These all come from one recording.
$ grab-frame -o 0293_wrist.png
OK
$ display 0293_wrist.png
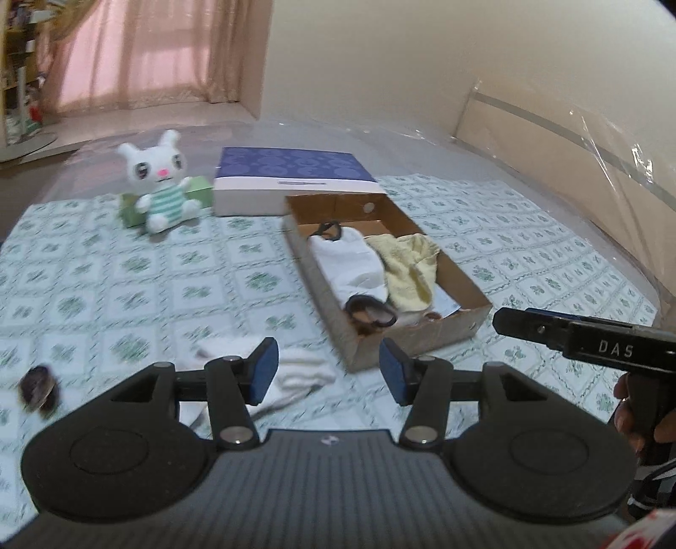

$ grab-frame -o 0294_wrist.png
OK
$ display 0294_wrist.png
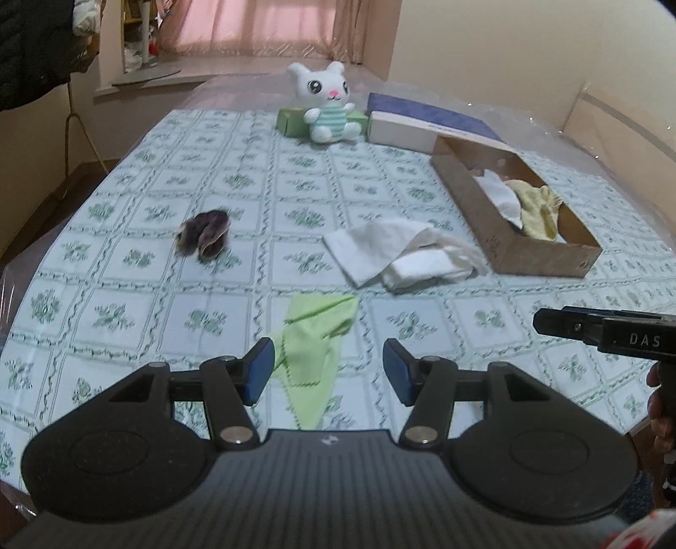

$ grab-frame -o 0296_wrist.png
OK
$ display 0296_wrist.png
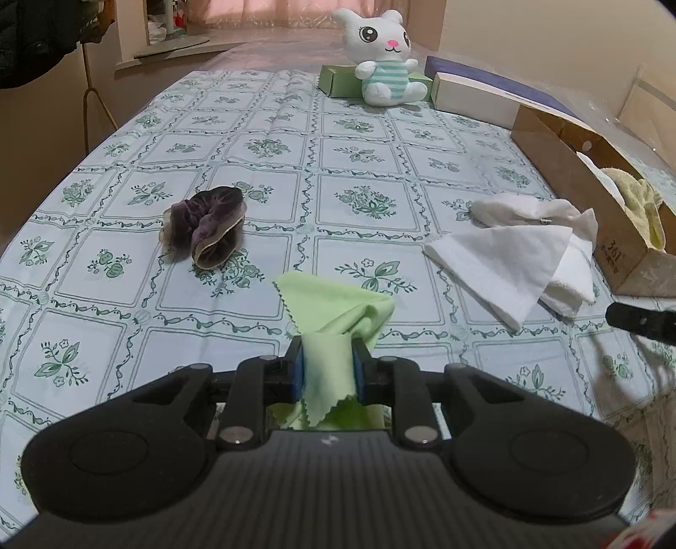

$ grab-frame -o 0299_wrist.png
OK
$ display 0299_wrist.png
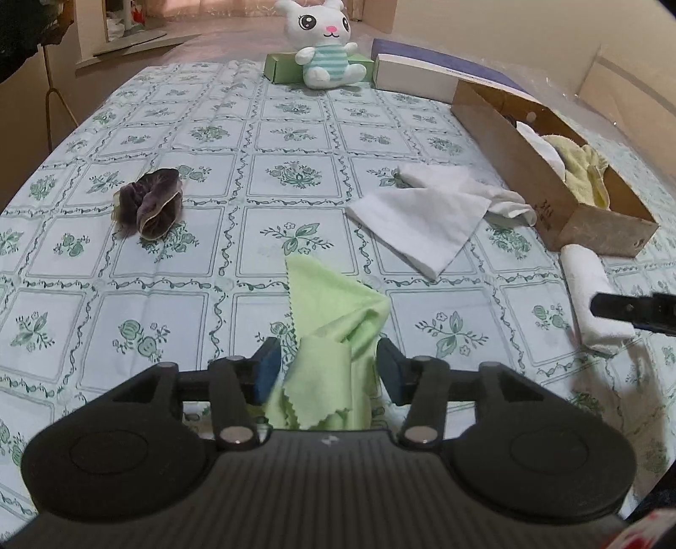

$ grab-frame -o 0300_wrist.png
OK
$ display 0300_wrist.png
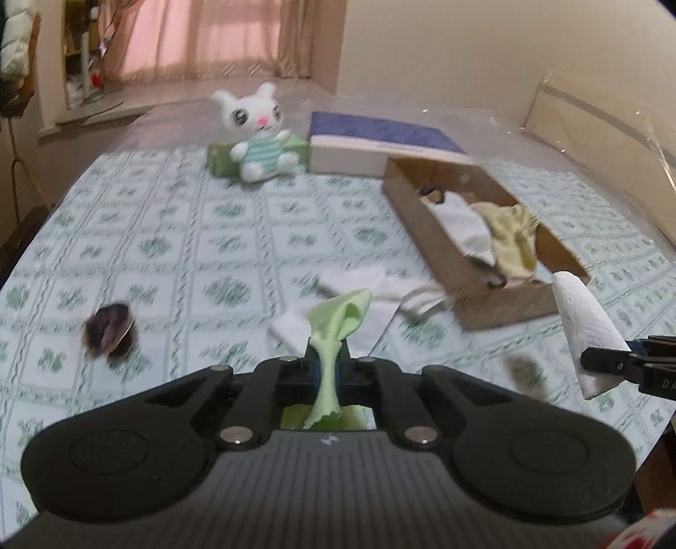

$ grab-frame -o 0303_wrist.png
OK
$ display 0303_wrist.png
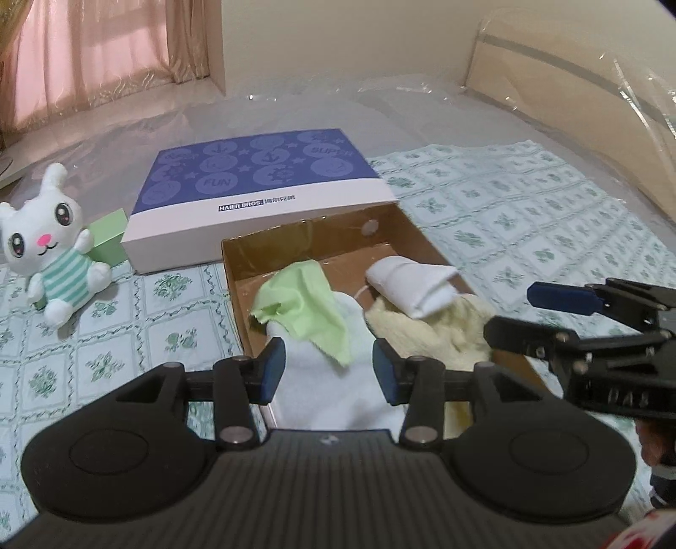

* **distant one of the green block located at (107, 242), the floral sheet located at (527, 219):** floral sheet
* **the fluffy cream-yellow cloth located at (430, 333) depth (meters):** 0.250
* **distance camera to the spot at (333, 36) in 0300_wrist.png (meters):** 1.199
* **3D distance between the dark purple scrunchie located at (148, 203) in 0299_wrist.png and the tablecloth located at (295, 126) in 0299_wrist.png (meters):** 0.223
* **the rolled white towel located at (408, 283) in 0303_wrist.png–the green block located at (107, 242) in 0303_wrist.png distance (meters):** 0.382
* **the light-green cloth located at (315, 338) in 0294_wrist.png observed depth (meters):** 0.259
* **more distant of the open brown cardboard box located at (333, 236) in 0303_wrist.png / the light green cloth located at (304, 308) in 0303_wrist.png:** open brown cardboard box
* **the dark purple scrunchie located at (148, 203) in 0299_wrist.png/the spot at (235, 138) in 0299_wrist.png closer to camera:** dark purple scrunchie located at (148, 203) in 0299_wrist.png
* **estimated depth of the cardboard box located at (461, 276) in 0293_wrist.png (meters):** 0.453
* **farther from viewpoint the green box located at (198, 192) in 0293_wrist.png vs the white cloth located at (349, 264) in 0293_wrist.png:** green box
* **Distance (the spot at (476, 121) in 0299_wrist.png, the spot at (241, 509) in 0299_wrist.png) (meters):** 0.495
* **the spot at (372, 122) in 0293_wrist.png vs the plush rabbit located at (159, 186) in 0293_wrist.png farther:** spot at (372, 122) in 0293_wrist.png
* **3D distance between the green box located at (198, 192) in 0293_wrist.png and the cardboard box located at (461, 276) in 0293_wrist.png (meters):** 0.513
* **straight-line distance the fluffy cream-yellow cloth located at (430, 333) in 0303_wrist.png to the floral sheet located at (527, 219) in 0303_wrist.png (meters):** 0.374
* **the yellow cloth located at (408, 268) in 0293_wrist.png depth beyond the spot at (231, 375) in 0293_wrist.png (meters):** 0.379
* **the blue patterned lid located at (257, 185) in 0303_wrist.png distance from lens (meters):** 0.406
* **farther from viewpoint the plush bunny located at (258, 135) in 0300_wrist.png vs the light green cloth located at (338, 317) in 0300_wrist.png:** plush bunny
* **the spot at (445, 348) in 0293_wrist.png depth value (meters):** 0.407
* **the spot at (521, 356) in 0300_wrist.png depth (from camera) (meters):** 0.304
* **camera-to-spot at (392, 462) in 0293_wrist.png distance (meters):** 0.051
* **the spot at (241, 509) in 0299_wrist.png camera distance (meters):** 0.039
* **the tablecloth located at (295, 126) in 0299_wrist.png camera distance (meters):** 0.359
